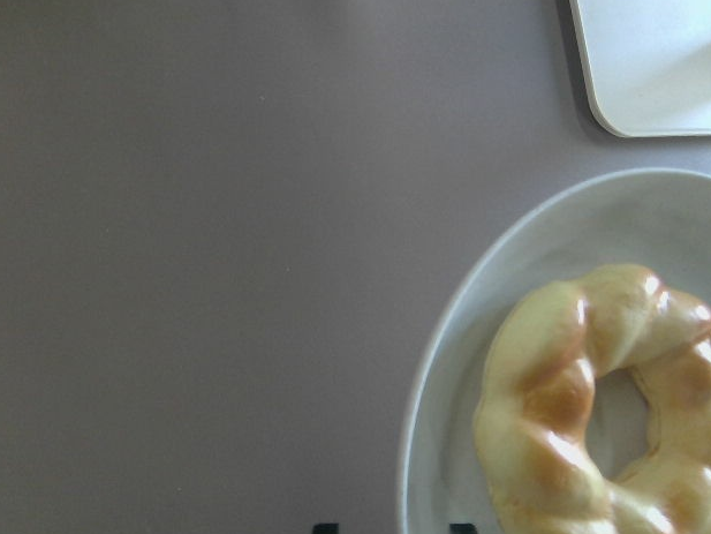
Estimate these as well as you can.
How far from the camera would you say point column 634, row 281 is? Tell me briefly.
0.190 m, roughly.
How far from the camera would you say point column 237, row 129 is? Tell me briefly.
0.347 m, roughly.
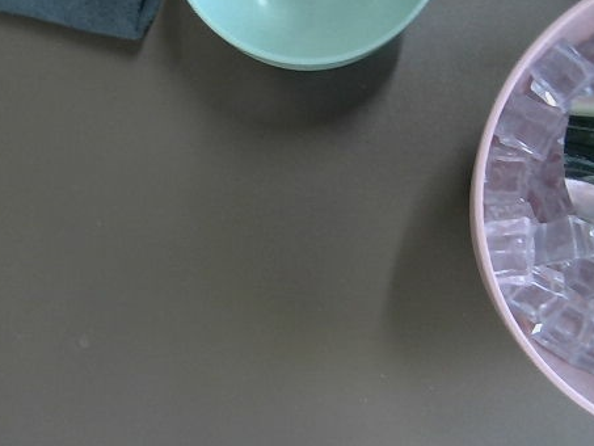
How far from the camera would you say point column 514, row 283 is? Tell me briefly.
0.277 m, roughly.
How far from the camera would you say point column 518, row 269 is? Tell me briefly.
0.277 m, roughly.
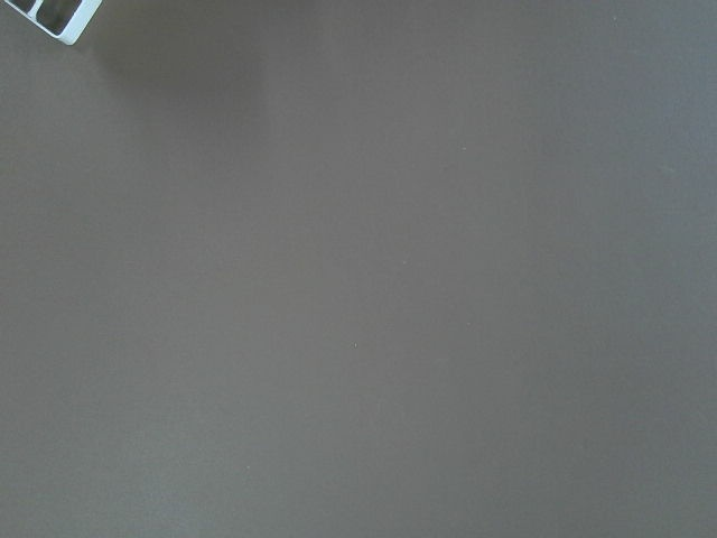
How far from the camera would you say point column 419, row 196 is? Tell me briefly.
0.336 m, roughly.
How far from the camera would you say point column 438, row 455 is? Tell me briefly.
0.348 m, roughly.
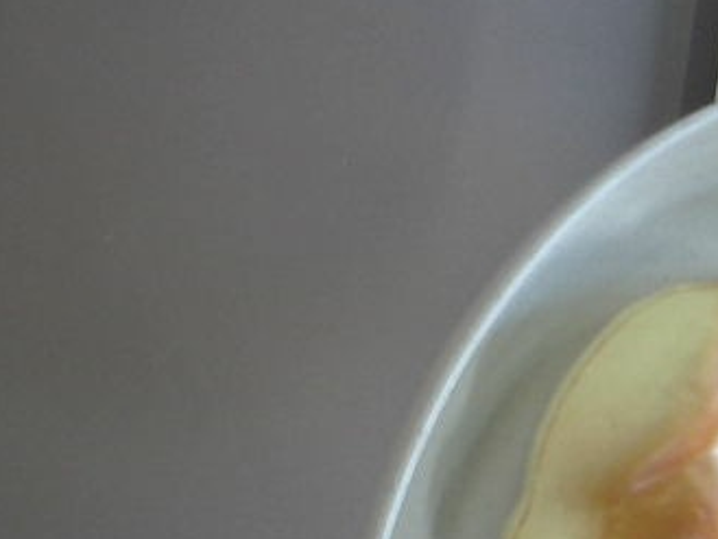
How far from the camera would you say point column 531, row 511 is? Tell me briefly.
0.180 m, roughly.
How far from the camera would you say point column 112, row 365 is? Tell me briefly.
0.299 m, roughly.
